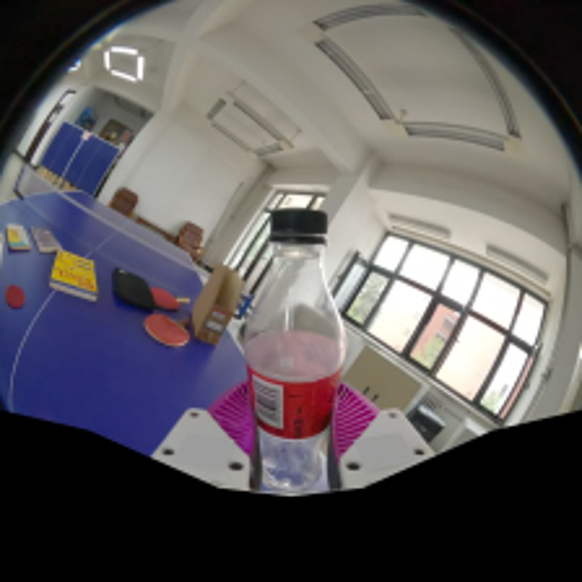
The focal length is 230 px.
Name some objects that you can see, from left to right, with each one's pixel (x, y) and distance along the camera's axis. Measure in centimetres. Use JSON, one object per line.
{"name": "brown wooden chair", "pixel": [123, 201], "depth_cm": 394.3}
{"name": "red table tennis paddle", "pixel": [167, 331], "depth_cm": 64.3}
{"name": "brown wooden chair", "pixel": [190, 237], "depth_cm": 541.9}
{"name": "cardboard box", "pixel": [219, 297], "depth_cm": 76.4}
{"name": "cardboard box", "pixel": [372, 372], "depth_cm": 237.5}

